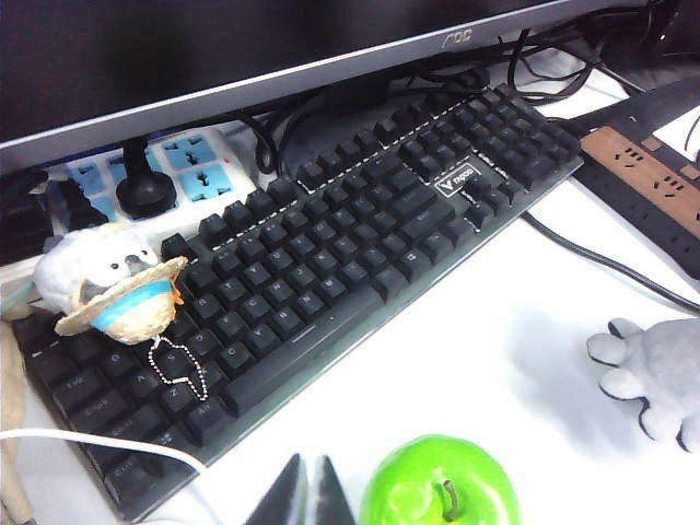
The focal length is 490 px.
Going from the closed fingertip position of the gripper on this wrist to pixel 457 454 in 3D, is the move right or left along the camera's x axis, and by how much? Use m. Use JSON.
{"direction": "right", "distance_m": 0.057}

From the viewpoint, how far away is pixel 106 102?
0.24 m

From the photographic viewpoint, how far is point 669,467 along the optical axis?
317 mm

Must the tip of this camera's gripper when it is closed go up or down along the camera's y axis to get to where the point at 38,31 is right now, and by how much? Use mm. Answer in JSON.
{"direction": "up", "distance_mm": 135}

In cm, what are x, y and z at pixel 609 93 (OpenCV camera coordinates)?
(28.2, -19.2, 56.2)

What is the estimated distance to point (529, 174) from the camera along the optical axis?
1.333ft

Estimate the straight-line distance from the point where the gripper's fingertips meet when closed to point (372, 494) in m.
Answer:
0.16

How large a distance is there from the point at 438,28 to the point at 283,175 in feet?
0.49

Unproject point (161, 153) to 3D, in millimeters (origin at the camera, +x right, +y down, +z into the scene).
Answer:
(-157, -88, 396)

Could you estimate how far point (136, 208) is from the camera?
34.6cm

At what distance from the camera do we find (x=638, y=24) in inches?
24.28

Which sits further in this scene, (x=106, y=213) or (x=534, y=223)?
(x=534, y=223)

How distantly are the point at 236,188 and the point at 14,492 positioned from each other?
0.23 m

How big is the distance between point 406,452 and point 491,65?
455 millimetres

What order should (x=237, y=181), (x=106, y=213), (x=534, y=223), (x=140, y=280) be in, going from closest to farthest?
(x=140, y=280), (x=106, y=213), (x=237, y=181), (x=534, y=223)

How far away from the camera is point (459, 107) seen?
1.433 ft

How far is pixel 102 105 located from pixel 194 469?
197 mm

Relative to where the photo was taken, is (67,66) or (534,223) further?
(534,223)

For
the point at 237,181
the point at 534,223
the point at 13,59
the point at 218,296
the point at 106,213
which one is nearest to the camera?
the point at 13,59

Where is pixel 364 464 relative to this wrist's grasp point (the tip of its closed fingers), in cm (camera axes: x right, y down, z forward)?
(1.3, 8.4, 20.8)

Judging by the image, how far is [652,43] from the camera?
0.56 metres

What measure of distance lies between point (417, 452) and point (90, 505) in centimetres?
18.6

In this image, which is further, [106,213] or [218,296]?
[106,213]

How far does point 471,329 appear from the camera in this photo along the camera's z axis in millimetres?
365

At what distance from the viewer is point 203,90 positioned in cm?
26.7

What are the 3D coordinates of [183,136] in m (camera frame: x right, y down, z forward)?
(-0.146, -0.106, 0.412)

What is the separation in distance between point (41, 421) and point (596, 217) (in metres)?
0.45
